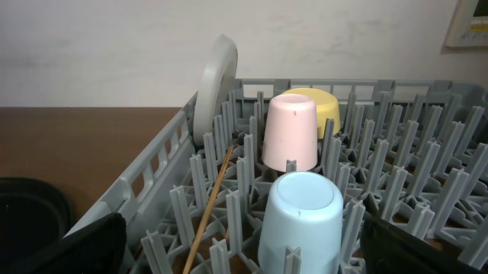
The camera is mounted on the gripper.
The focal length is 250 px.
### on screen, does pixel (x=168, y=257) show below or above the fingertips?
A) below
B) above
A

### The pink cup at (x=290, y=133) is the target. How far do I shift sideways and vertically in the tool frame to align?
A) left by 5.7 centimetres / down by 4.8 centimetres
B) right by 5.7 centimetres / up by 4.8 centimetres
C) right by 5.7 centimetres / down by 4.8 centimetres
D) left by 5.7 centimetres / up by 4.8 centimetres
C

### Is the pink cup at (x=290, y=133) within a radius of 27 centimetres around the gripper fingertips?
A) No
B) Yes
B

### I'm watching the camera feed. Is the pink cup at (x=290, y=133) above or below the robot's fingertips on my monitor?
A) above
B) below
A

